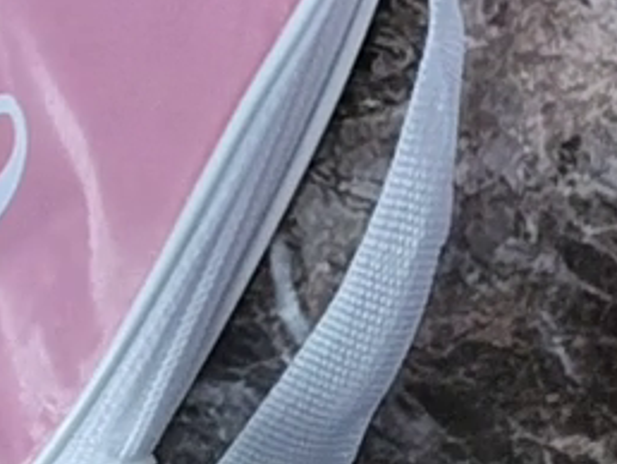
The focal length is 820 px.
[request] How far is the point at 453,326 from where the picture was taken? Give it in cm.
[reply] Approx. 11 centimetres.
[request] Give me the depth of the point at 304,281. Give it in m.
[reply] Approx. 0.12 metres.
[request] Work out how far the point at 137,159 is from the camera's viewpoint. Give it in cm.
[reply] Approx. 11 centimetres.
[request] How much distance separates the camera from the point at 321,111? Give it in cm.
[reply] Approx. 11 centimetres.
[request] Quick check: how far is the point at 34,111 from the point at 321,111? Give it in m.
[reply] Approx. 0.04 metres.
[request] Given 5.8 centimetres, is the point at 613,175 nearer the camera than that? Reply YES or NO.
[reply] NO.
